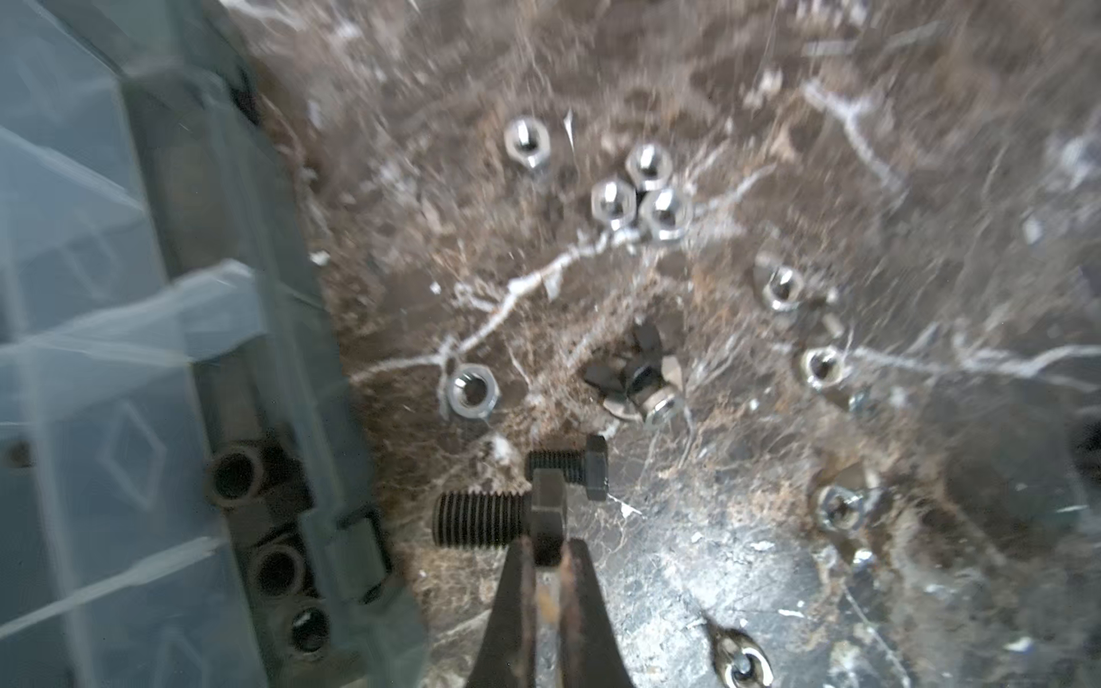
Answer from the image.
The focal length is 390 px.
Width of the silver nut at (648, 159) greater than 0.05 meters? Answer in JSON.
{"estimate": false}
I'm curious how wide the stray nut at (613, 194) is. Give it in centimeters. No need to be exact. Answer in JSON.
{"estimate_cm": 2}
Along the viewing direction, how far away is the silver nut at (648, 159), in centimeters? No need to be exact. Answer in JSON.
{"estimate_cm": 19}
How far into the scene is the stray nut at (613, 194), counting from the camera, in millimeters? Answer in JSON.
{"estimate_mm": 185}
